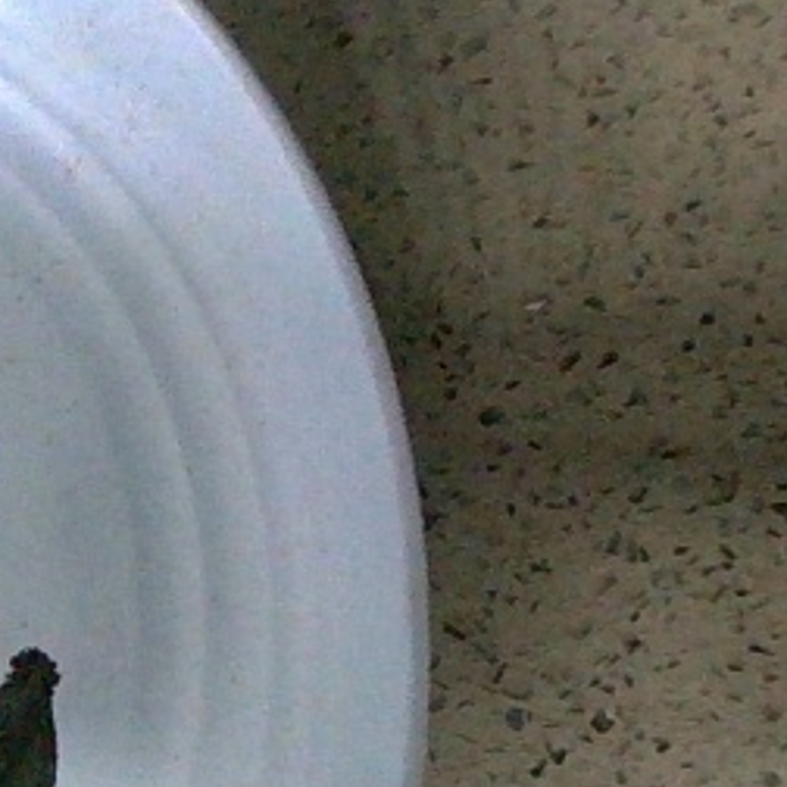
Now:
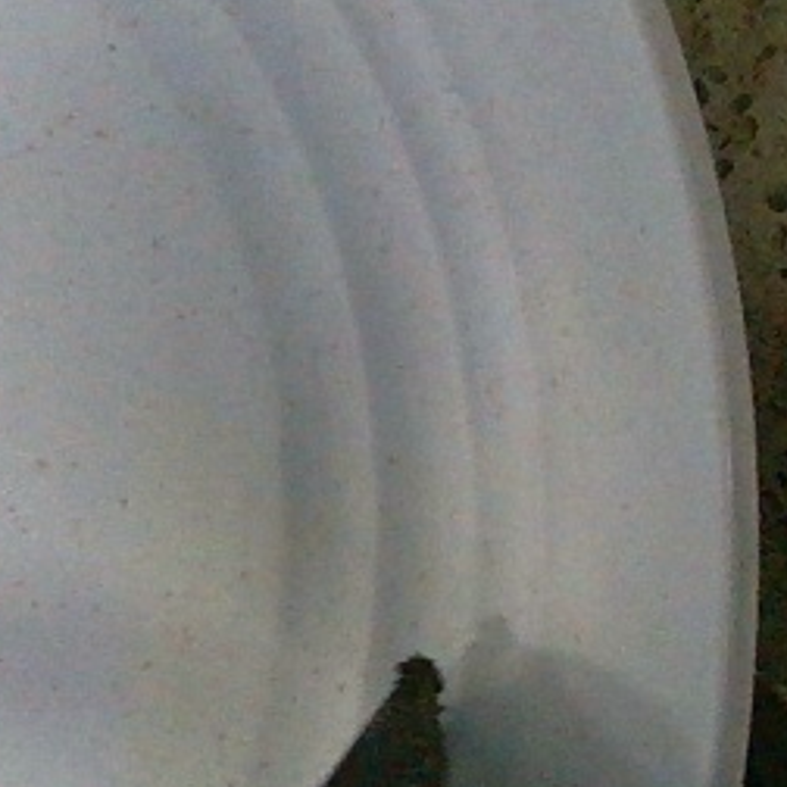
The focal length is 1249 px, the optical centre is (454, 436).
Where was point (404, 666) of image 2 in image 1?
on the gripper
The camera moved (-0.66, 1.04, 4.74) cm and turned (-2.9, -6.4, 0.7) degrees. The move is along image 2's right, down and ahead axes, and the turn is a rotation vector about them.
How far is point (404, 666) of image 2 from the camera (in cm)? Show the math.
In image 1: it moves with the camera, so can't triangulate
Depth by eye ≈ 9.9 cm
